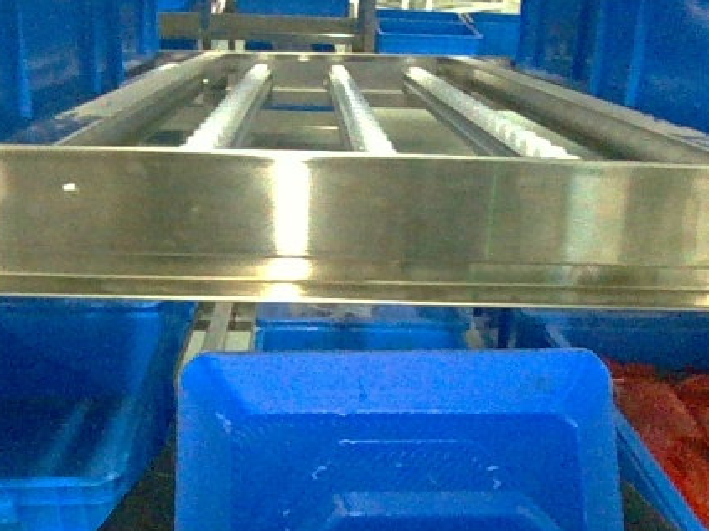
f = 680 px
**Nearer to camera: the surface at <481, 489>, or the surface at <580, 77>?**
The surface at <481, 489> sits closer.

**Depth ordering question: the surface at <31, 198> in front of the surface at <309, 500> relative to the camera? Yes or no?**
No.

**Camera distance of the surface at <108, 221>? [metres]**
About 0.418 m from the camera.

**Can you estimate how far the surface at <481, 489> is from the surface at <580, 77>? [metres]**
It's about 1.021 m.

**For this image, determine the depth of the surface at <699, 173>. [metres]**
Roughly 0.435 m.

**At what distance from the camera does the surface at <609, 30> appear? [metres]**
Its depth is about 0.798 m.

